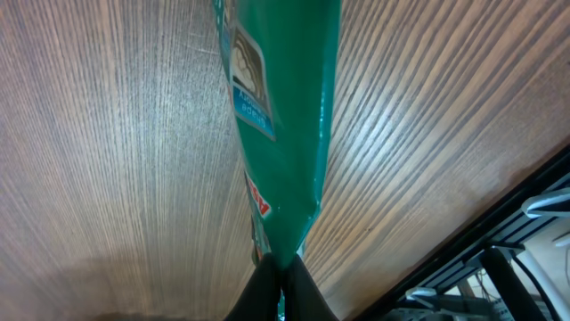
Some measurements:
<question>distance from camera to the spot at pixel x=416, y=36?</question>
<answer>Looking through the camera, the spot at pixel x=416, y=36 is about 174mm away.</answer>
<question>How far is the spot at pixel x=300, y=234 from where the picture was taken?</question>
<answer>In this image, the depth of the spot at pixel x=300, y=234 is roughly 81mm.</answer>
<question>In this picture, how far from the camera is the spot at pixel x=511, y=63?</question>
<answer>In camera coordinates, the spot at pixel x=511, y=63 has a depth of 189mm.</answer>
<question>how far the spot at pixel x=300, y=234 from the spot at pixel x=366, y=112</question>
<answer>A straight line from the spot at pixel x=300, y=234 to the spot at pixel x=366, y=112 would be 153mm long.</answer>
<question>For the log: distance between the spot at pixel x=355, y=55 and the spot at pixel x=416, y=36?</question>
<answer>The vector from the spot at pixel x=355, y=55 to the spot at pixel x=416, y=36 has a length of 37mm.</answer>
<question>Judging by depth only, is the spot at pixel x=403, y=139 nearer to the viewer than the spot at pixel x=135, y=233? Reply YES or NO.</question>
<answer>YES</answer>
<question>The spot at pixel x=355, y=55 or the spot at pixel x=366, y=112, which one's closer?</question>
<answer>Out of the spot at pixel x=366, y=112 and the spot at pixel x=355, y=55, closest to the camera is the spot at pixel x=355, y=55.</answer>
